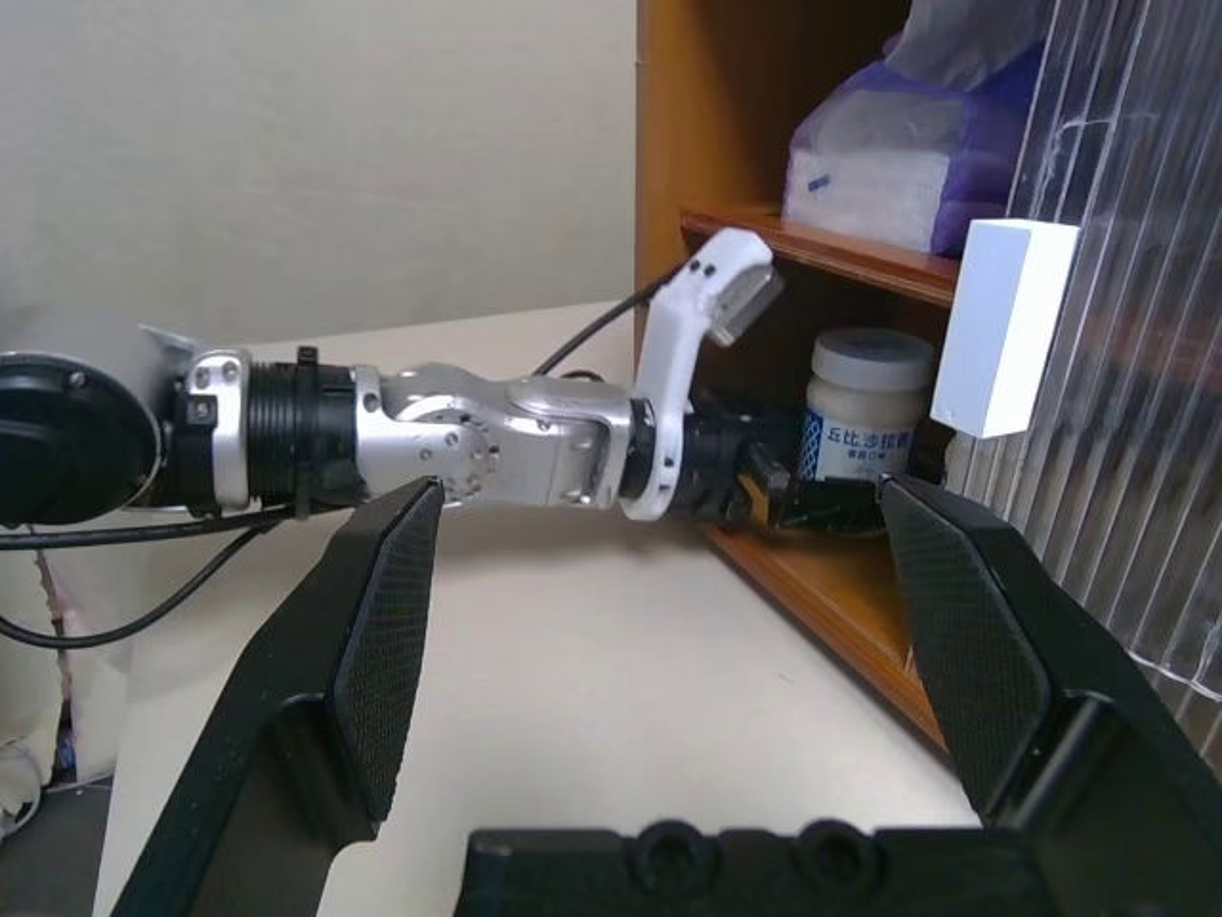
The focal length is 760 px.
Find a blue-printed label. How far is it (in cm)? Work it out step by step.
Location: (837, 449)
Opposite edges: (803, 443), (906, 460)
Apparent size = sqrt((906 - 803)**2 + (460 - 443)**2) = 104 px
Actual size ~ 4.2 cm
Depth = focal length * actual size / apparent size = 760 * 4.2 / 104 = 30.7 cm
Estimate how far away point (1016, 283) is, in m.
0.174
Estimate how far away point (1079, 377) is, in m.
0.182
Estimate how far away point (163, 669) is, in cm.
29.9
